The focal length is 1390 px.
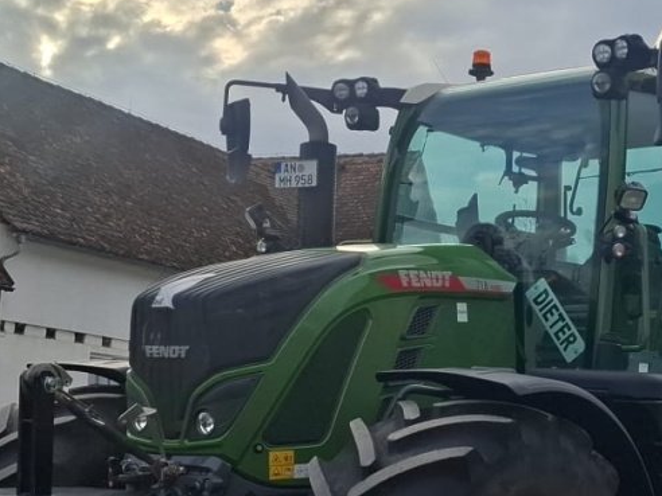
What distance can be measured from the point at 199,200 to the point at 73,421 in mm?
22520

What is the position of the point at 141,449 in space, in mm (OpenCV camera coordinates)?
(-614, 665, 4633)

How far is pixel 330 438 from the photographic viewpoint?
4450 millimetres

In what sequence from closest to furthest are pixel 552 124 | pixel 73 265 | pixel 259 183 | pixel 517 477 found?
pixel 517 477, pixel 552 124, pixel 73 265, pixel 259 183

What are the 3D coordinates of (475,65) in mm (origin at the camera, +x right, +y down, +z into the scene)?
(679, -852, 6489)

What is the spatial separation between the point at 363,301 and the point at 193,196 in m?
23.0

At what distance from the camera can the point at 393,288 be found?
4645 mm

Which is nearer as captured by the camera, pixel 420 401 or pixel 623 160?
pixel 420 401

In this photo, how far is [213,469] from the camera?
14.1ft

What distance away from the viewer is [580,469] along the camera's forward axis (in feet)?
13.8

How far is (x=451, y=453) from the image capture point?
3805mm

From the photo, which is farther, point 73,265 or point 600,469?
point 73,265

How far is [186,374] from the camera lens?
4525 millimetres

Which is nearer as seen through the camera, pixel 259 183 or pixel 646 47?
pixel 646 47

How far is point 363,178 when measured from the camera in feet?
24.4

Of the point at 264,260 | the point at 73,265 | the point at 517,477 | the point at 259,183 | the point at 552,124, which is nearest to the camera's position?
the point at 517,477

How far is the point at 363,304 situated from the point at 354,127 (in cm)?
181

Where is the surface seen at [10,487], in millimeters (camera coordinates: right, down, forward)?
(-1061, 802, 4743)

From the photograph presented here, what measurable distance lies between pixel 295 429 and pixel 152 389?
0.54 m

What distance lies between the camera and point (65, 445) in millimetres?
5017

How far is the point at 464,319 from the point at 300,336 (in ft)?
2.33

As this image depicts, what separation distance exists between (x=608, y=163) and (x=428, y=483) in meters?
2.15

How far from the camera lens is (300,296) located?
4.51 meters
